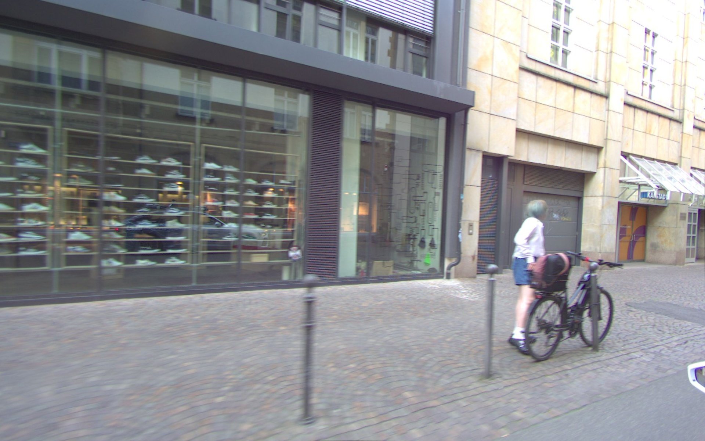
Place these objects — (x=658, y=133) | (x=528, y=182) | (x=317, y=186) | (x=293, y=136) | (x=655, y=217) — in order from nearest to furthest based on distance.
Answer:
(x=317, y=186)
(x=293, y=136)
(x=528, y=182)
(x=658, y=133)
(x=655, y=217)

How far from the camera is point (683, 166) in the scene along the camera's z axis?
14563 millimetres

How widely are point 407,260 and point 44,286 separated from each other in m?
7.46

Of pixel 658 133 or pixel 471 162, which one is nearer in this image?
pixel 471 162

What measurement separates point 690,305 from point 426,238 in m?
5.28

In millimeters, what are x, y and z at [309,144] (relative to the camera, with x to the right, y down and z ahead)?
(-878, -1449, 6972)

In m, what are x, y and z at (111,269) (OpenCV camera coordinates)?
(-4.66, 0.86, 6.89)

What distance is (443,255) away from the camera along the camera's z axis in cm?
876

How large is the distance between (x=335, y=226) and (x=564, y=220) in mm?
9068

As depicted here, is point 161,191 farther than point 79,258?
No

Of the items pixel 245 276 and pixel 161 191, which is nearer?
pixel 161 191

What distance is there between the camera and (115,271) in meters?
6.80

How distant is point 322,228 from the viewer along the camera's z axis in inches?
283

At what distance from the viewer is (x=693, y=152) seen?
15.2 m

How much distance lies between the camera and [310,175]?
23.0 ft

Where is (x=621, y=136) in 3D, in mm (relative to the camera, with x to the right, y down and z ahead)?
(9189, -2871, 12479)

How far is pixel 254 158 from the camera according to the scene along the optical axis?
13.4 meters

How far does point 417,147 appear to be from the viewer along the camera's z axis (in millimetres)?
9653

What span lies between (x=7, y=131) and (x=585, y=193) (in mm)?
19714

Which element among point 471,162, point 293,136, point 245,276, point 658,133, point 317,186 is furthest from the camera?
point 658,133

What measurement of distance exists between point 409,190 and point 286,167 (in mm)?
3594

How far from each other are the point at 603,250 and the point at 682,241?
280 inches

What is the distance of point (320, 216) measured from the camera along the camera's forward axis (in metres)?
7.15
